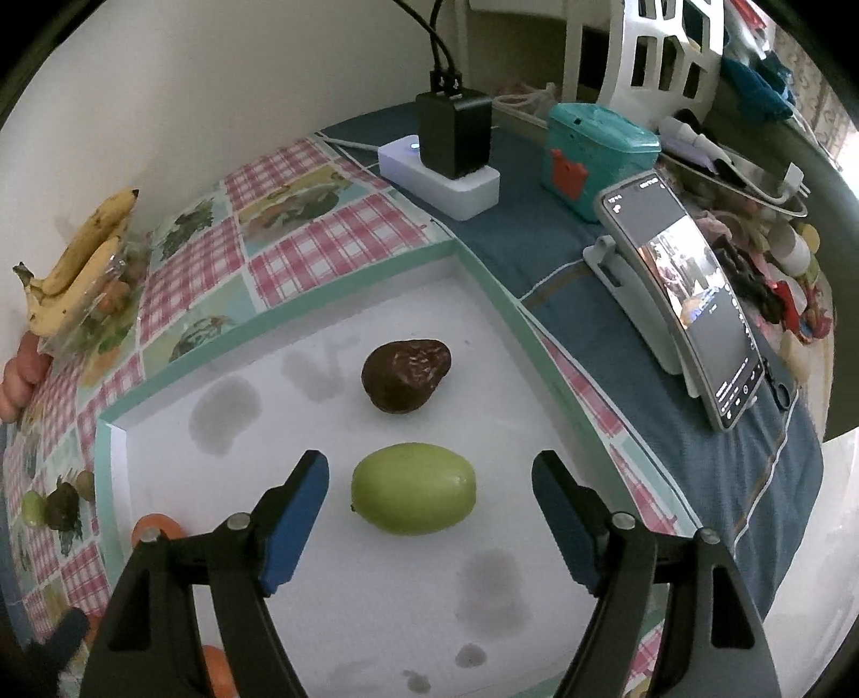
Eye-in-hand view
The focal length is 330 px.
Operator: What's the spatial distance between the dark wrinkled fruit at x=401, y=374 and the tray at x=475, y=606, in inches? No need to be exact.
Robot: Somewhere around 5 in.
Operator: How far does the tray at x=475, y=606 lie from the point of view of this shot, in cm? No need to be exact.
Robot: Estimated at 12 cm.
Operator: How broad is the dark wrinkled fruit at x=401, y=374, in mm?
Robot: I'd say 41 mm.
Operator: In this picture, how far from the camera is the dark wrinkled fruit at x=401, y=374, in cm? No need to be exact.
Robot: Close to 15 cm.
